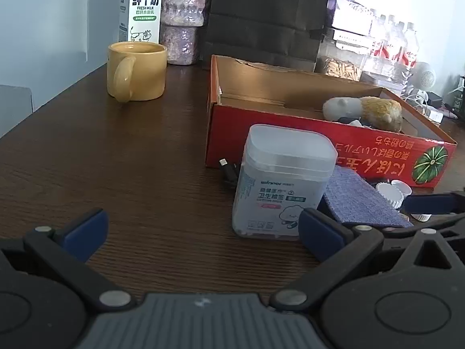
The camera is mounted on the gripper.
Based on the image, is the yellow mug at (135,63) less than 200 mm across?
Yes.

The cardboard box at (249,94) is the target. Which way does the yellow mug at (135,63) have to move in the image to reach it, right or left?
Right.

